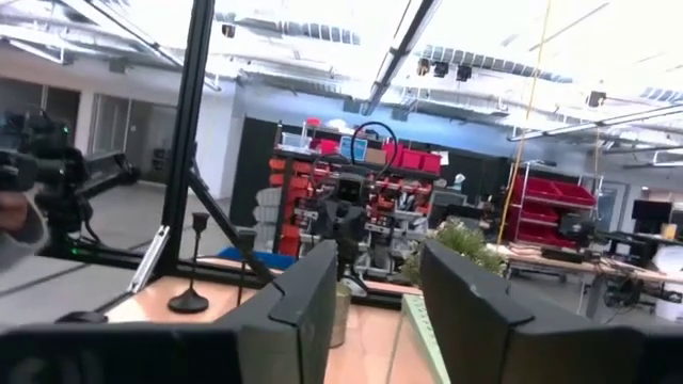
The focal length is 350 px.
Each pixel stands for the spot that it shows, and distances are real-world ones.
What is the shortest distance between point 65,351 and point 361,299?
0.766m

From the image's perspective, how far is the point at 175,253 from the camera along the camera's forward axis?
0.750 meters

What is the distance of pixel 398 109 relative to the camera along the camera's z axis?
183.37 inches

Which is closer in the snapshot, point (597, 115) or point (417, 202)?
point (417, 202)

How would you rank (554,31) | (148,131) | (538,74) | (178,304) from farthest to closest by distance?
(148,131), (538,74), (554,31), (178,304)

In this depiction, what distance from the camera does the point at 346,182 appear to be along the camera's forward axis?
0.633 metres

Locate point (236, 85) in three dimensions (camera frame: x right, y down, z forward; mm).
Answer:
(-1435, -1464, 4652)

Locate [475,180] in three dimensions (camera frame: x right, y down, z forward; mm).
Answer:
(1646, -171, 4296)

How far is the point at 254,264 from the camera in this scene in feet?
2.477

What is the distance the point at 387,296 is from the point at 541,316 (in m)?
0.772

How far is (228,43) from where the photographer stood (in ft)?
13.699

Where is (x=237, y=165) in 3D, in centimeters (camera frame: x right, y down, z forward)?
(-138.8, -37.8, 455.7)

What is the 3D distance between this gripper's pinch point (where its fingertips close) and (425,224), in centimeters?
237.3

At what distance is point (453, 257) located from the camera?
0.089 metres

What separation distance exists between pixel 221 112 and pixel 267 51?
103.8cm

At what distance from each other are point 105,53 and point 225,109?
1725 mm

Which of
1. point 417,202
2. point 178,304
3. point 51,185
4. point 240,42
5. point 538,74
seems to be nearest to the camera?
point 178,304

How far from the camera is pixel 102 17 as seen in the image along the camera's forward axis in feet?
12.462

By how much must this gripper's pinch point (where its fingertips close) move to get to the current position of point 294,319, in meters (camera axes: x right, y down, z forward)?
(-0.019, 0.003, -0.049)

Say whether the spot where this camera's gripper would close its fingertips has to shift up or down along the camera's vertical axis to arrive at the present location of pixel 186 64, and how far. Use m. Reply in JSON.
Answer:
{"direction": "up", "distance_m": 0.287}

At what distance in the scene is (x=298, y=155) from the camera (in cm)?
271.8

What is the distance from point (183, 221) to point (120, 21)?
4235mm

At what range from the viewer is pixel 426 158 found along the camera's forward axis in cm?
241.0

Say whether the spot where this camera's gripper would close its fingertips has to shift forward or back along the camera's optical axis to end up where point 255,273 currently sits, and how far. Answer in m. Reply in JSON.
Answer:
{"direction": "forward", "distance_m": 0.658}

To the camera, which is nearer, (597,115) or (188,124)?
(188,124)

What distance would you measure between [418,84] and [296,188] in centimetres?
237.9

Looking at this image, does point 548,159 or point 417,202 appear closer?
point 417,202
